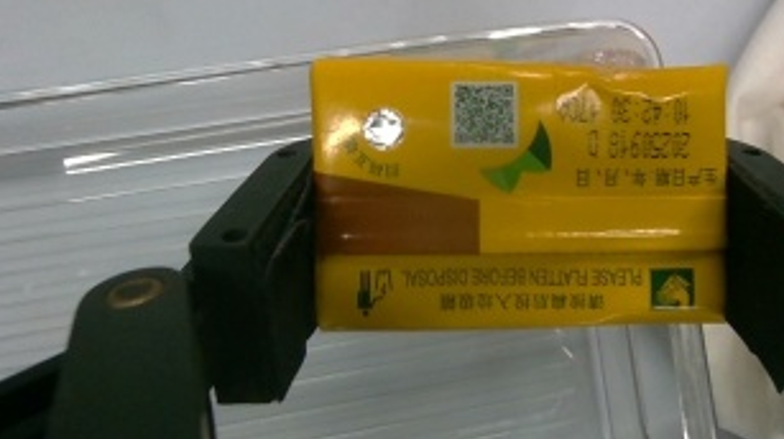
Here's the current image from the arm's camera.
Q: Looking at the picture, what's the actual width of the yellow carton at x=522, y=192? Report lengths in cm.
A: 4.0
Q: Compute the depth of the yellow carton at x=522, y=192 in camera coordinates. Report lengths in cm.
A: 8.2
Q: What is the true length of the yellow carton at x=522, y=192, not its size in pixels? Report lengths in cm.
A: 6.1
